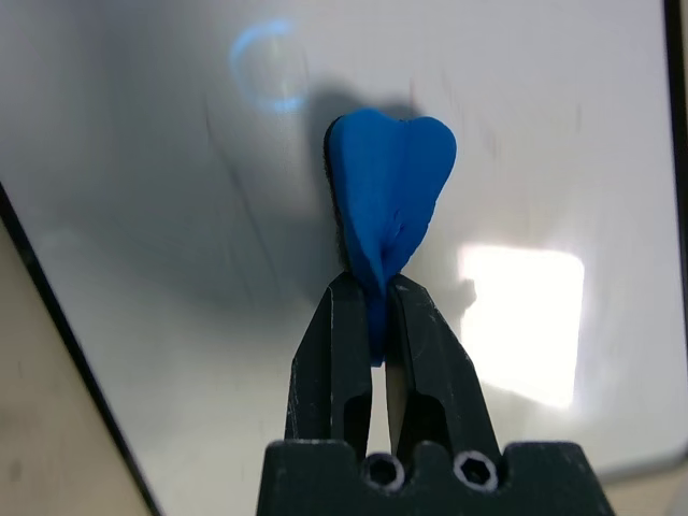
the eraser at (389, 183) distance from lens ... 0.119 metres.
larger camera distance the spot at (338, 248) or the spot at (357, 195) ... The spot at (338, 248).
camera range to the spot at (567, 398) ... 0.159 metres.
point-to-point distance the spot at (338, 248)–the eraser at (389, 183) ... 0.036 metres.
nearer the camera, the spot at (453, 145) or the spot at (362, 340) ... The spot at (362, 340).
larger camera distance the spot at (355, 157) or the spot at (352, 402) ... The spot at (355, 157).
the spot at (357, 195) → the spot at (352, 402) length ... 0.058 metres.
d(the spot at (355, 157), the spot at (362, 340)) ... 0.051 metres.
